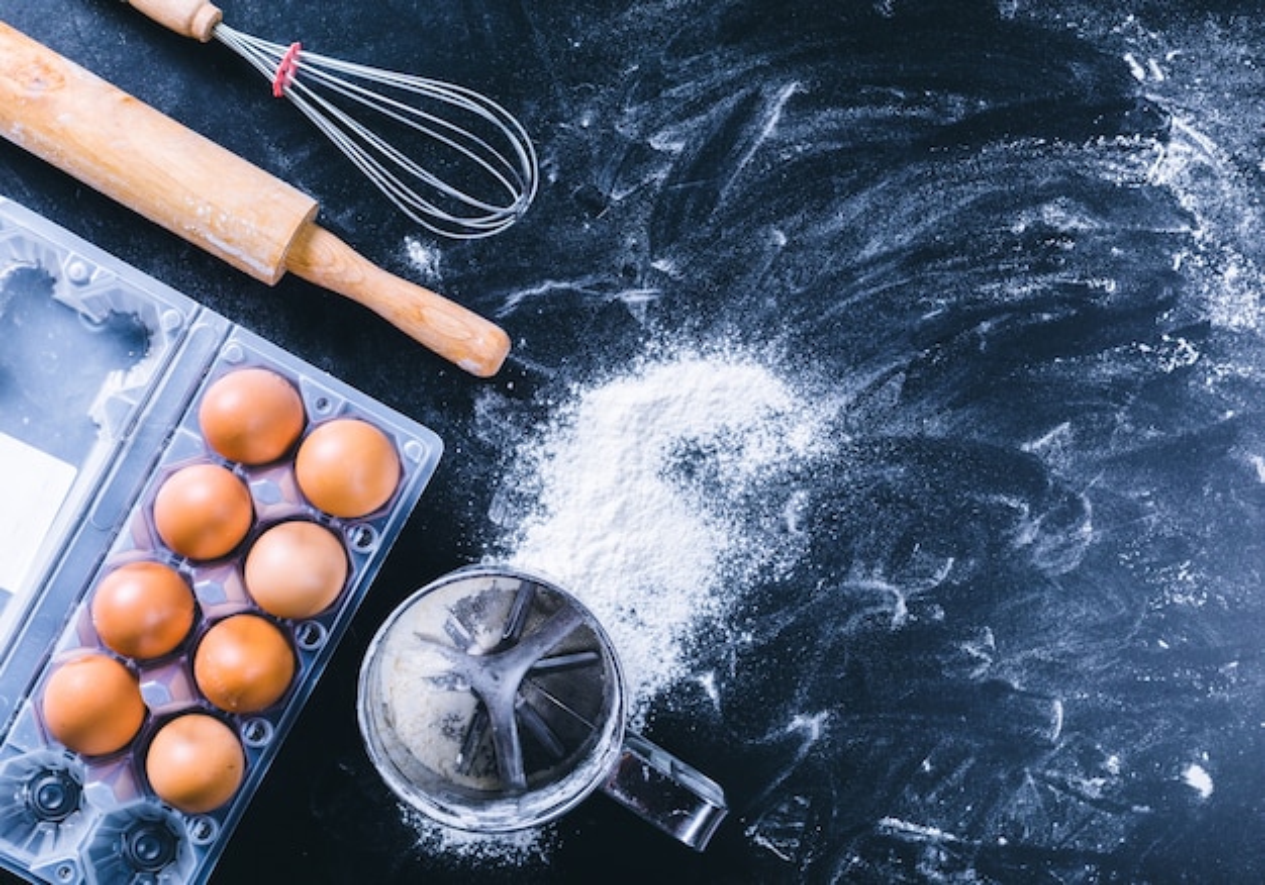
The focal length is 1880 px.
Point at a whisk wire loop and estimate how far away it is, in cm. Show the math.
Position in the image: (403, 100)
Edges: (217, 27), (528, 205)
Size in pixels = √((528 - 217)² + (205 - 27)²) = 358 px
Physical size ≈ 16.1 cm
Depth = focal length · physical size / size in pixels = 1880 · 16.1 / 358 = 84.5 cm
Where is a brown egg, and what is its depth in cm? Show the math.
Position in the image: (251, 415)
Edges: (199, 417), (302, 415)
Size in pixels = √((302 - 199)² + (417 - 415)²) = 103 px
Physical size ≈ 4.2 cm
Depth = focal length · physical size / size in pixels = 1880 · 4.2 / 103 = 76.7 cm
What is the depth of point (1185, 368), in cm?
86.0
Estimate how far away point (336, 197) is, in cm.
84.6
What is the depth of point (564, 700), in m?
0.82
